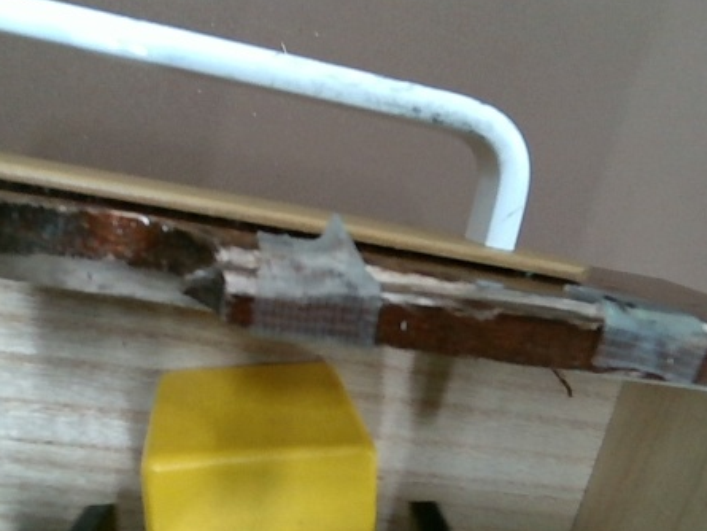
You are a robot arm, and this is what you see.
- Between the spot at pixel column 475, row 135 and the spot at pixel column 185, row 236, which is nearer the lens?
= spot at pixel column 185, row 236
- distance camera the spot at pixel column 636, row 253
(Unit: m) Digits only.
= 0.321
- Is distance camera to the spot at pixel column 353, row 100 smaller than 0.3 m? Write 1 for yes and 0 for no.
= 1
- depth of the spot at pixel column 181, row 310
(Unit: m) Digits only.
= 0.152
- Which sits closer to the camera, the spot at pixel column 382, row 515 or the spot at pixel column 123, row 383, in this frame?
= spot at pixel column 123, row 383
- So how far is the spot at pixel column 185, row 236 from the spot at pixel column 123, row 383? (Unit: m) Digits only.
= 0.080
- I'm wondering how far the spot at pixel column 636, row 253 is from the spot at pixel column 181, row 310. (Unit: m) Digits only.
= 0.251
